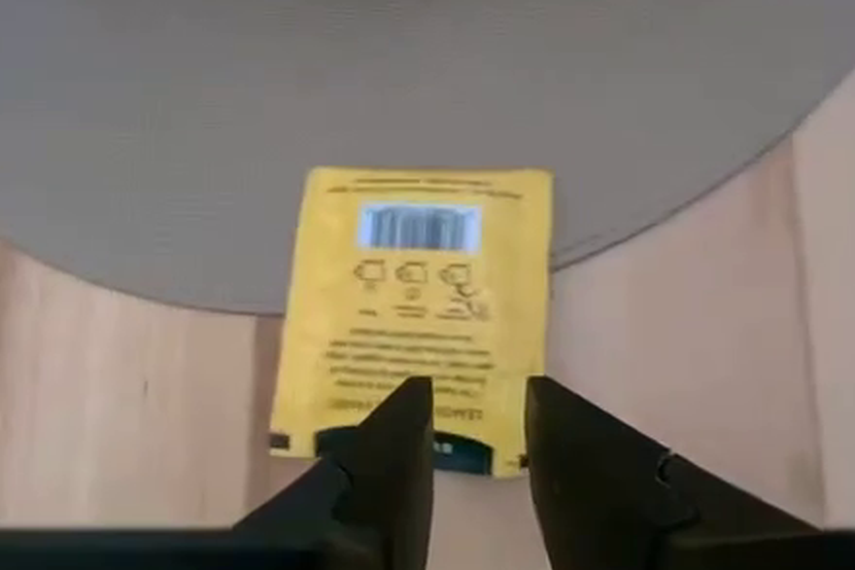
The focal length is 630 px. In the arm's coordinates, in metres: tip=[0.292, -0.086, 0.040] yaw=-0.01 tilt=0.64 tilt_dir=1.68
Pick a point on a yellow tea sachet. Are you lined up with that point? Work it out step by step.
Yellow tea sachet: pixel (420, 314)
Spot straight below the gripper: (483, 428)
Offset right in the image ≈ -0.014 m
Offset up in the image ≈ 0.027 m
Image right, in the arm's axes = (cos(yaw), sin(yaw)) = (cos(-0.01), sin(-0.01)) = (1.000, -0.010)
Image up, in the arm's axes = (-sin(yaw), cos(yaw)) = (0.010, 1.000)
Move = offset right · image right + offset up · image up = -0.014 · (1.000, -0.010) + 0.027 · (0.010, 1.000) = (-0.014, 0.027) m
Target = tip + move = (0.292, -0.086) + (-0.014, 0.027) = (0.278, -0.059) m
Distance to move = √((-0.014)² + 0.027²) = 0.030 m
Lined up (within 0.02 m)? 0.030 ≥ 0.02, so no
